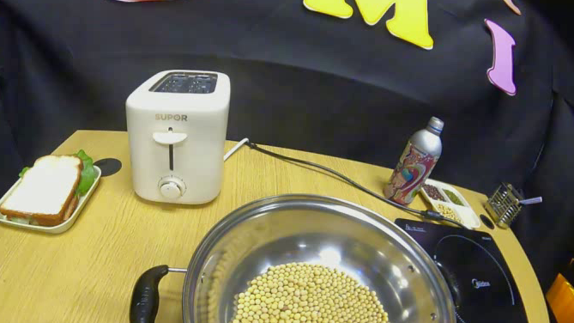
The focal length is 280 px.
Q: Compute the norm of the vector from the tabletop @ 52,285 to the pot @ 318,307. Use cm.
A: 29.6
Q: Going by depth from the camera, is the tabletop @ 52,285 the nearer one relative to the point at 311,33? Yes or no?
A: yes
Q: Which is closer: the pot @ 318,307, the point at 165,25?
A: pot @ 318,307
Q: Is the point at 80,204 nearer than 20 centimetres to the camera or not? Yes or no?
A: no
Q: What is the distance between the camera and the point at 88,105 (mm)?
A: 510
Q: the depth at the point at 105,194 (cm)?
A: 33.0
